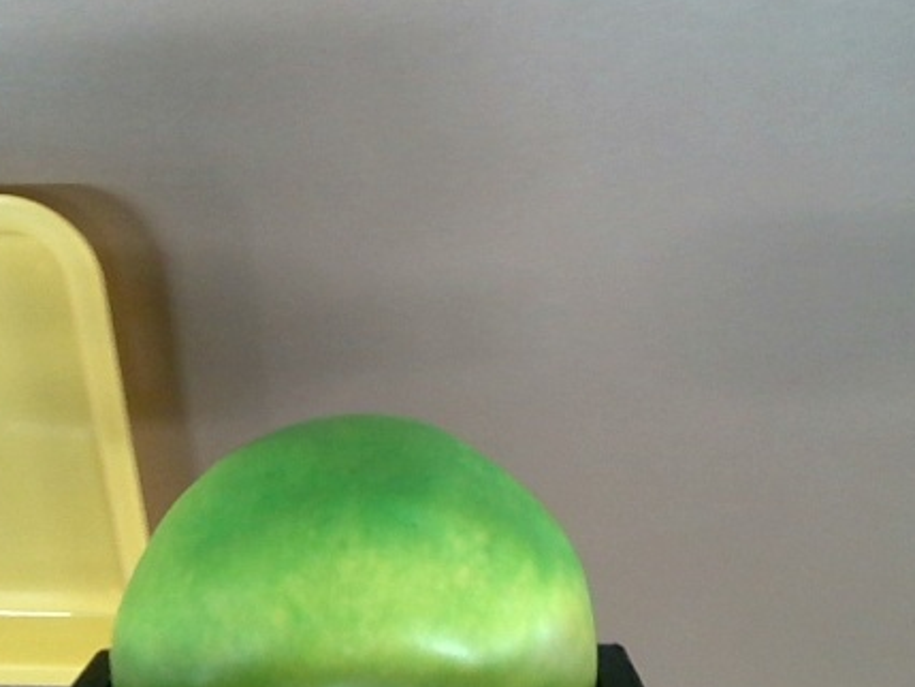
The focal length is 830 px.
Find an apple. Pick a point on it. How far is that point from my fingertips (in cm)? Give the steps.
Where the fingertips would meet: at (362, 668), depth ~ 16.4 cm
Apple: at (357, 636), depth ~ 11.3 cm
Ahead = object depth - fingertip depth = 11.3 - 16.4 = -5.1 cm
Right of the fingertips ~ 0.3 cm
Down from the fingertips ~ -2.3 cm
Total distance = sqrt(ahead**2 + right**2 + down**2) = sqrt((-5.1)**2 + 0.3**2 + (-2.3)**2) = 5.6 cm
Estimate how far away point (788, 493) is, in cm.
40.3
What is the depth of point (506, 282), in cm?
36.1
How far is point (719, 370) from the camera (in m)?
0.376
